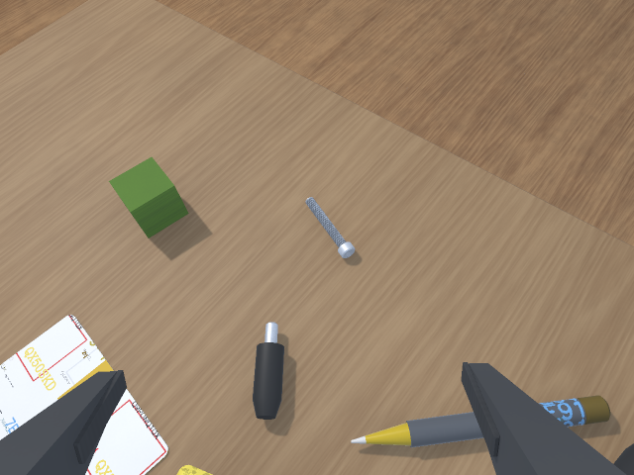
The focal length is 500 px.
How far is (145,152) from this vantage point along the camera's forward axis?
11.50 inches

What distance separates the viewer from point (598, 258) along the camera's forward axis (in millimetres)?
237

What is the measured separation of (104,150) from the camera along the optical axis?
0.968 ft

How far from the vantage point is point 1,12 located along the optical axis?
174.3 cm

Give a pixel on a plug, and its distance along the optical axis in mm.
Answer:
(268, 375), 206 mm

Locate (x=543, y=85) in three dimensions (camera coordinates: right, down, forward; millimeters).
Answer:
(630, -423, 1380)

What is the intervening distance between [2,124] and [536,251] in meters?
0.32

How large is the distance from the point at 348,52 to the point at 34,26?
1.08 meters

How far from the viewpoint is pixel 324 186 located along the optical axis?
0.27m

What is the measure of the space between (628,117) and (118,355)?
1452 mm

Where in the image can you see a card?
(59, 374)

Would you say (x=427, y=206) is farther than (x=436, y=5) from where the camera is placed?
No

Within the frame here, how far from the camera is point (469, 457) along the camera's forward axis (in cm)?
19.6

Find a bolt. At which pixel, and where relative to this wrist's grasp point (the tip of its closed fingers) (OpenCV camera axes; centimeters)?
[331, 229], offset (1.4, -4.1, 11.7)

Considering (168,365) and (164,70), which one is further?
(164,70)

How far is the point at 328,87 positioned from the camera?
1.43 m

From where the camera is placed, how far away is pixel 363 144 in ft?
0.93

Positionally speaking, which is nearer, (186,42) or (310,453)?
(310,453)

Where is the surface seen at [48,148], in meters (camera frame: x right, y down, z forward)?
(-0.162, -0.053, 0.299)

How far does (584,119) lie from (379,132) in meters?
1.24

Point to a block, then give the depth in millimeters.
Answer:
[150,197], 243 millimeters

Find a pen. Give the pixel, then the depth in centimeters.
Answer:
(470, 427), 19.2 centimeters
